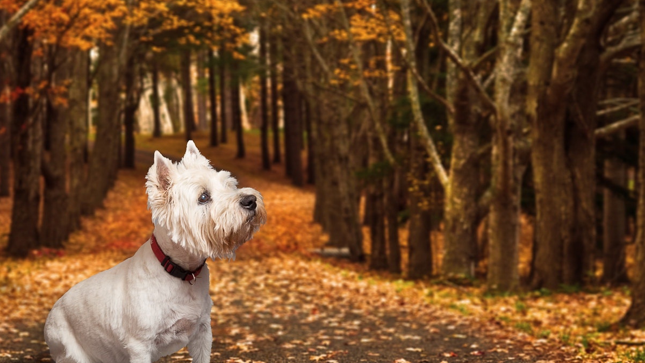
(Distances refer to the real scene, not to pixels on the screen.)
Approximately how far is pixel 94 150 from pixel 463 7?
1650 centimetres

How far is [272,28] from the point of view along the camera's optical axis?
1218 inches

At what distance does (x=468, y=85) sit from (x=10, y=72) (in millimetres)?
12987

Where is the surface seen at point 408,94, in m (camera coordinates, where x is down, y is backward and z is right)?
(-2.16, -22.01, 2.10)

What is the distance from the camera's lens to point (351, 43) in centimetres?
2168

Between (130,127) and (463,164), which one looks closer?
(463,164)

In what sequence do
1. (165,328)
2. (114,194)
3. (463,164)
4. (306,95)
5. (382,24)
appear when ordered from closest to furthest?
(165,328)
(463,164)
(382,24)
(306,95)
(114,194)

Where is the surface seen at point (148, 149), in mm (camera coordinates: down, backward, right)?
(-2099, -56210, -11335)

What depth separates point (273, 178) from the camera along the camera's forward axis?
46627mm

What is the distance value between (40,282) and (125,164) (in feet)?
99.6

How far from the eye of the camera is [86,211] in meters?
30.9

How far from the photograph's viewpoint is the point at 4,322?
1114 cm

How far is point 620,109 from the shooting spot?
63.9 ft

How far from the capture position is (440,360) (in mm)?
8677

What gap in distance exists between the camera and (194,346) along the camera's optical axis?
623cm

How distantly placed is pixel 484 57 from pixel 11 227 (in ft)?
42.3

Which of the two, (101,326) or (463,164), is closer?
(101,326)

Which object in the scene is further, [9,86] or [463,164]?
[9,86]

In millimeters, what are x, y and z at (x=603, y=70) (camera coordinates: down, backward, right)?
(-1896, -15452, 4752)

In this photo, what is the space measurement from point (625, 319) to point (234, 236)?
6383 millimetres

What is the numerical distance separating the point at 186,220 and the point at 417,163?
1473 centimetres

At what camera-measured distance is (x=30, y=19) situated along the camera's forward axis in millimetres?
21003

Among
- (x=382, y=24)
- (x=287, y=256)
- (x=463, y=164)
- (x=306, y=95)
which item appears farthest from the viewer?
(x=306, y=95)
